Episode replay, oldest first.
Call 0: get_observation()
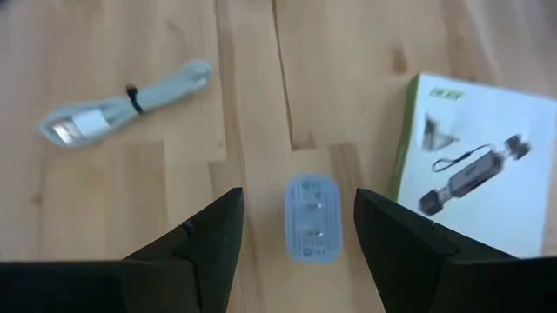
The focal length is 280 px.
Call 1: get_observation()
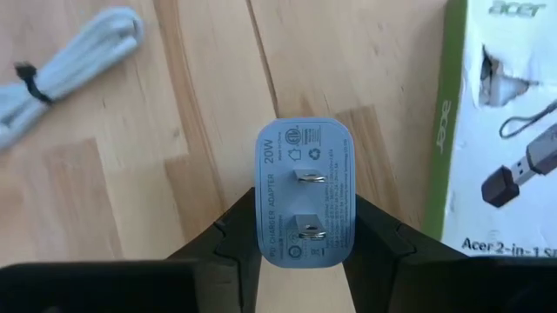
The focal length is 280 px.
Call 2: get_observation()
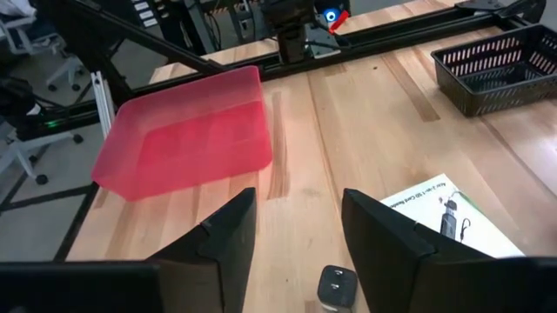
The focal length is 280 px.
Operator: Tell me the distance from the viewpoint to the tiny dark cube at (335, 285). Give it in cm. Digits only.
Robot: 24.3
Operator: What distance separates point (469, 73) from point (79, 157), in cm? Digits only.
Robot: 242.9
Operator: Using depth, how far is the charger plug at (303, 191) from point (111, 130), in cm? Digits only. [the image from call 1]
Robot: 10.6
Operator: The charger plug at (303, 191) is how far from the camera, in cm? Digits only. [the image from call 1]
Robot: 7.8
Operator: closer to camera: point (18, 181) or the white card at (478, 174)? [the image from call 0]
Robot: white card at (478, 174)
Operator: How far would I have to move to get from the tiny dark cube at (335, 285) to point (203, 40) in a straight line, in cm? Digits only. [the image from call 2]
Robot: 152.1
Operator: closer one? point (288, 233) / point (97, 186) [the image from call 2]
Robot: point (288, 233)
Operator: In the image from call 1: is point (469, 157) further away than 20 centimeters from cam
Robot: No
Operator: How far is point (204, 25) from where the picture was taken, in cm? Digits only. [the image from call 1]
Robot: 13.3
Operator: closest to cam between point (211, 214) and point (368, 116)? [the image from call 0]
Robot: point (211, 214)
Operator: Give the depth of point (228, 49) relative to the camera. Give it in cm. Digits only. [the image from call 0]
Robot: 20.7
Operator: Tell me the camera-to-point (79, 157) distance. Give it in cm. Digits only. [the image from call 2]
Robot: 209.6
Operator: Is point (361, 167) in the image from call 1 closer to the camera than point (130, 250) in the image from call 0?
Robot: Yes
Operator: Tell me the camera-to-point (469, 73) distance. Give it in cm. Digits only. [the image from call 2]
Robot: 42.8
